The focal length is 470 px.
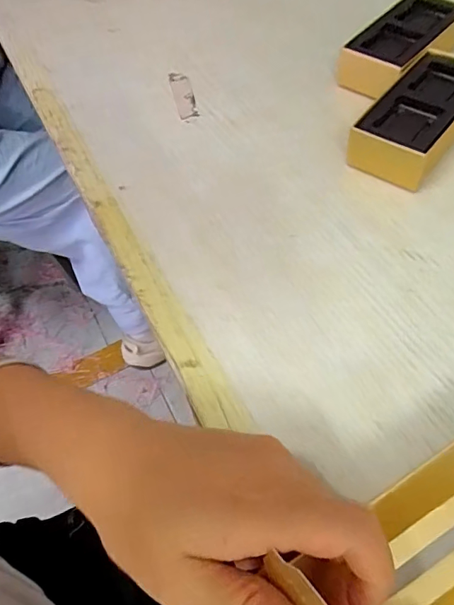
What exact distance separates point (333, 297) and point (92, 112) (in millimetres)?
264

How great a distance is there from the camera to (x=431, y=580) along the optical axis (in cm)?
19.1

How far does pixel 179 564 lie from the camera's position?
0.527 ft

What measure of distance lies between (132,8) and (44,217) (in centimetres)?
42.6

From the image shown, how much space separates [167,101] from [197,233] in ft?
0.491

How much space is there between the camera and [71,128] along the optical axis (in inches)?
15.60

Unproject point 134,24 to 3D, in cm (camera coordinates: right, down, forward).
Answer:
(-9.3, -27.8, 48.4)

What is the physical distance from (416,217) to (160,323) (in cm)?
18.1

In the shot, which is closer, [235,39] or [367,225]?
[367,225]

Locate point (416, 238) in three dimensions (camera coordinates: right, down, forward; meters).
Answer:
(0.122, -0.041, 0.301)

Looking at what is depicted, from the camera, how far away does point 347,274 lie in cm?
29.4

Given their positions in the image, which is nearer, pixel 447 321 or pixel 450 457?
pixel 450 457

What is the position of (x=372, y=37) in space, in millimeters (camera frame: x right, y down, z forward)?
(116, -212, 381)

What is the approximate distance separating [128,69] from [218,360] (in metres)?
0.303

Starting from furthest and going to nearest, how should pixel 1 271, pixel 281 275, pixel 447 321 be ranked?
pixel 1 271
pixel 281 275
pixel 447 321

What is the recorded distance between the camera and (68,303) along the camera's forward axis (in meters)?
1.256

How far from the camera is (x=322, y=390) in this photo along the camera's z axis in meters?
0.250

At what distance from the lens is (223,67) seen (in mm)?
422

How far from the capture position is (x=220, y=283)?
0.302 metres

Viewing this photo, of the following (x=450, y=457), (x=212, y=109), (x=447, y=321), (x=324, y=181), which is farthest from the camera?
(x=212, y=109)

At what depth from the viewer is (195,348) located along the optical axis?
0.274 meters

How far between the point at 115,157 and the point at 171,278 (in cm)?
12.4

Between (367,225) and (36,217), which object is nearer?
(367,225)
